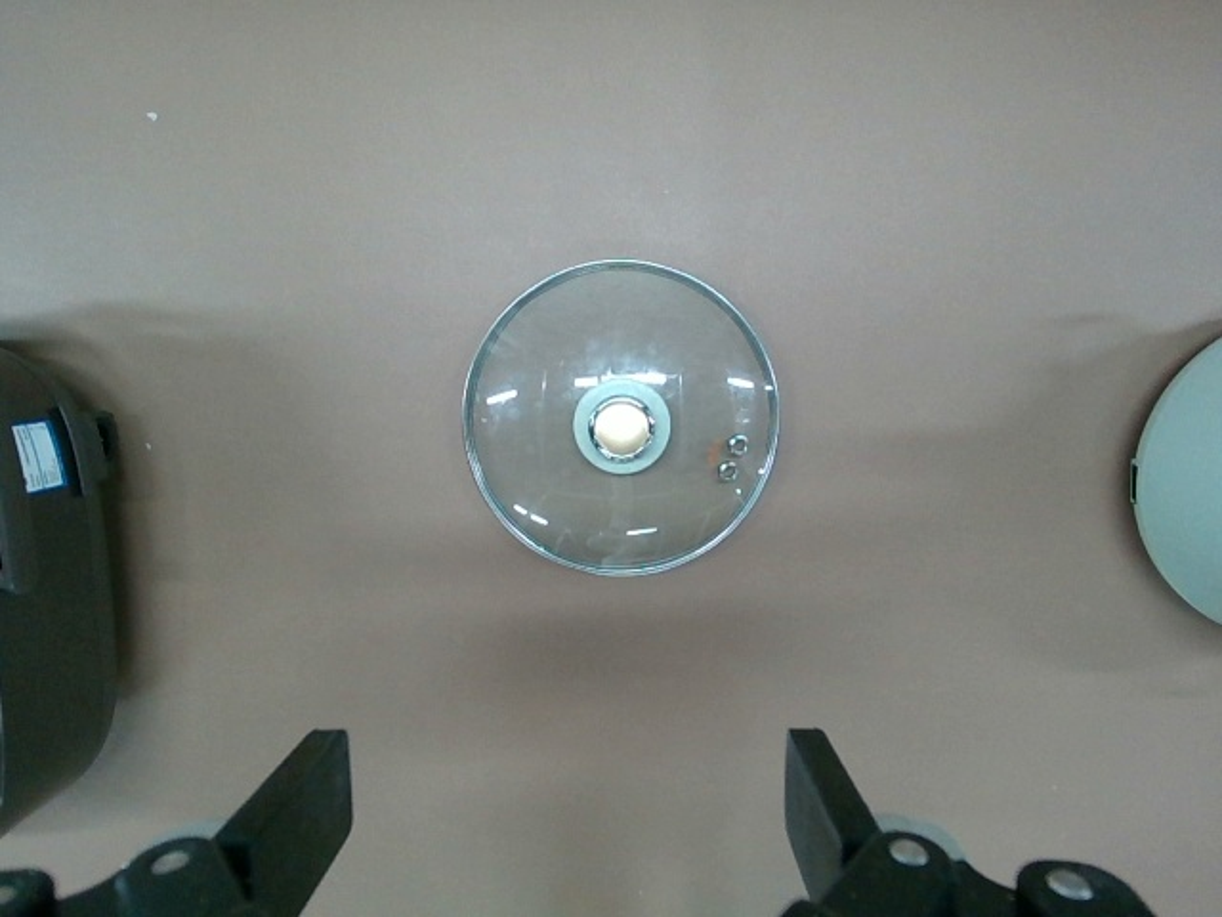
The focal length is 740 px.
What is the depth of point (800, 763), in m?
0.14
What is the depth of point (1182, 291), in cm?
54.9
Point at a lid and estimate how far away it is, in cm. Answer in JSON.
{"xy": [621, 396], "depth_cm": 52.7}
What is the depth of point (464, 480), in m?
0.57
